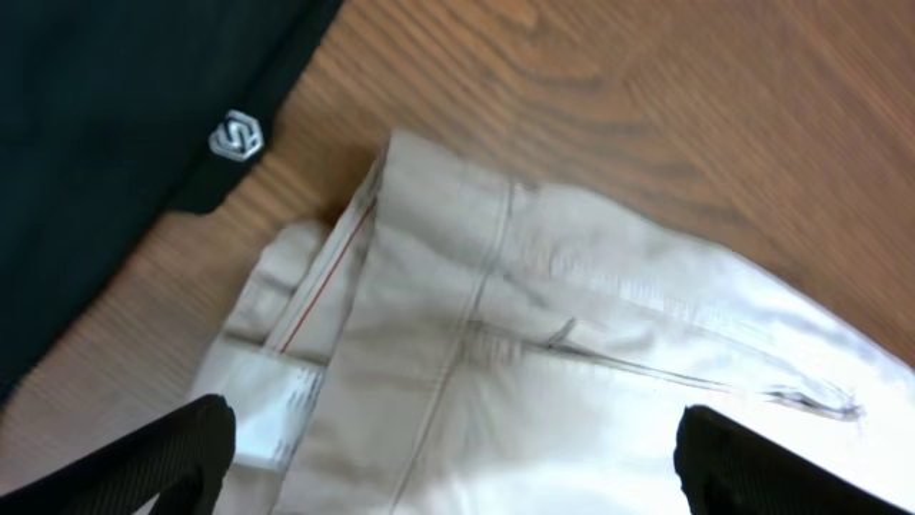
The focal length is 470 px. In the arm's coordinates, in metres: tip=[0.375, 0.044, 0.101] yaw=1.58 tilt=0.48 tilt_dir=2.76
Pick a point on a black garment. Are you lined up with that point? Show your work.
Black garment: at (129, 73)
Spot straight below the gripper: (409, 333)
Offset right in the picture ≈ -0.103 m
Offset up in the picture ≈ 0.097 m
Picture right, in the arm's axes = (cos(yaw), sin(yaw)) = (cos(1.58), sin(1.58)) = (-0.009, 1.000)
Picture up, in the arm's axes = (-sin(yaw), cos(yaw)) = (-1.000, -0.009)
Move = offset right * picture right + offset up * picture up = -0.103 * (-0.009, 1.000) + 0.097 * (-1.000, -0.009) = (-0.096, -0.104) m
New position = tip + move = (0.375, 0.044) + (-0.096, -0.104) = (0.279, -0.060) m
Distance to move = sqrt((-0.096)^2 + (-0.104)^2) = 0.142 m
Lined up (within 0.02 m)? 0.142 >= 0.02, so no
